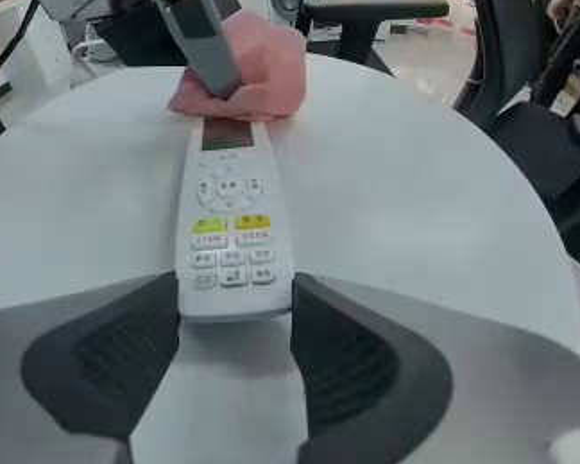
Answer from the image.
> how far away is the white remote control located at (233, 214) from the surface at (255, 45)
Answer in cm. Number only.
12.9
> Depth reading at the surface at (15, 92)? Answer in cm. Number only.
149.1
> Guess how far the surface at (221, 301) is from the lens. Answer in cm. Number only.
11.4
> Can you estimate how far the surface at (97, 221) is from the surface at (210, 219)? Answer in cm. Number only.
8.5
